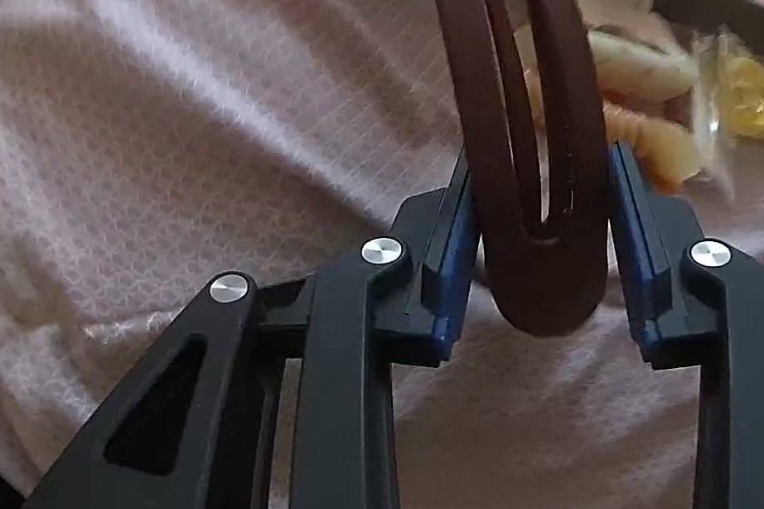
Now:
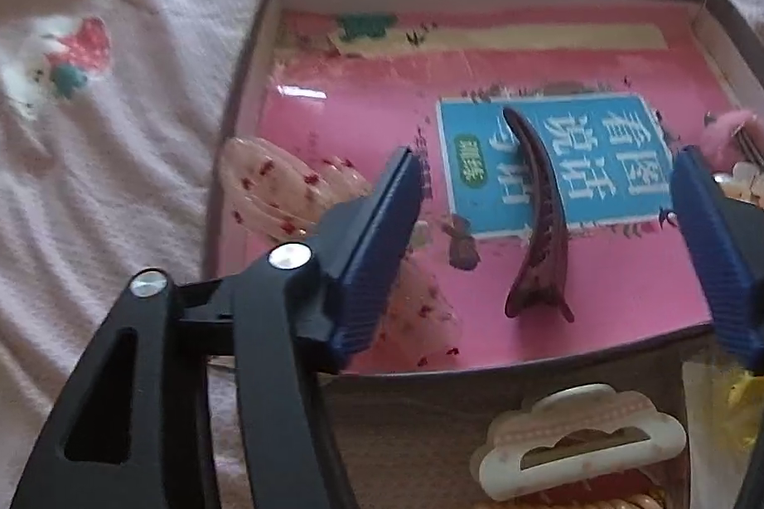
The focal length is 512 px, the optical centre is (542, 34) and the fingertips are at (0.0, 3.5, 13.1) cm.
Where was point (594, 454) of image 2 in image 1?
[629, 46]
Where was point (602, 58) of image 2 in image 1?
out of view
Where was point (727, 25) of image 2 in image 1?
out of view
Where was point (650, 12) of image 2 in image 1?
out of view
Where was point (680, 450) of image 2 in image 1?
[691, 83]
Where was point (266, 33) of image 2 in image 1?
out of view
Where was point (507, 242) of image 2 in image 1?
out of view
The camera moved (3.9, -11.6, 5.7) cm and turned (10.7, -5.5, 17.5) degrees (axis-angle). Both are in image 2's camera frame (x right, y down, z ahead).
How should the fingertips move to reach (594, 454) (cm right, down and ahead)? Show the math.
In image 1: (629, 46)
Lens distortion: too large to triangulate
Depth ≈ 12.9 cm
Right of the camera ≈ 1.8 cm
Down from the camera ≈ 14.2 cm
Offset = (right, down, depth) - fingertips = (1.8, 14.2, 12.9) - (0.0, 3.5, 13.1) = (1.8, 10.7, -0.2) cm
Would closing now pinch that exact spot? no
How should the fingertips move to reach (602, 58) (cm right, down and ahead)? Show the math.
In image 1: out of view, so can't triangulate
Depth ≈ 32.5 cm
Right of the camera = (x - centre x) × depth / focal length = (602 - 542) × 32.5 / 512 = 3.8 cm
Down from the camera = (y - centre y) × depth / focal length = (58 - 34) × 32.5 / 512 = 1.5 cm
Offset = (right, down, depth) - fingertips = (3.8, 1.5, 32.5) - (0.0, 3.5, 13.1) = (3.8, -2.0, 19.4) cm
Would closing now pinch that exact spot? no
